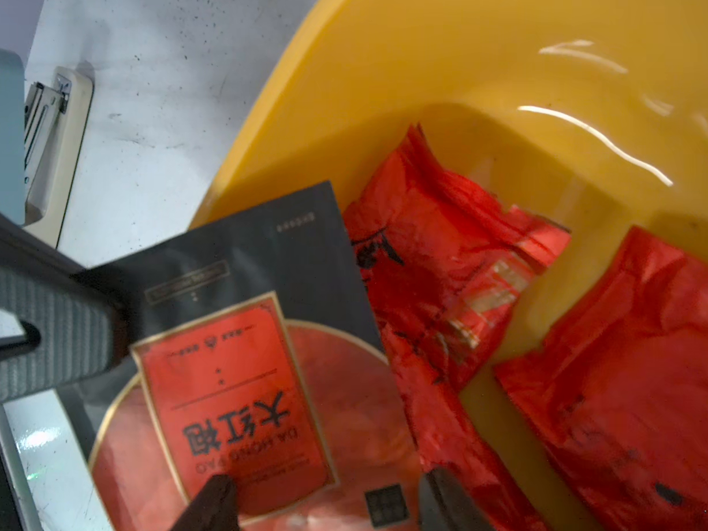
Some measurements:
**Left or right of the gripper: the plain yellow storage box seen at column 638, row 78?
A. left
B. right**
B

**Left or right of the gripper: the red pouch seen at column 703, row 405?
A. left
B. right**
B

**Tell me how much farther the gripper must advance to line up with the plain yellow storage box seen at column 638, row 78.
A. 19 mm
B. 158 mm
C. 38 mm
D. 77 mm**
C

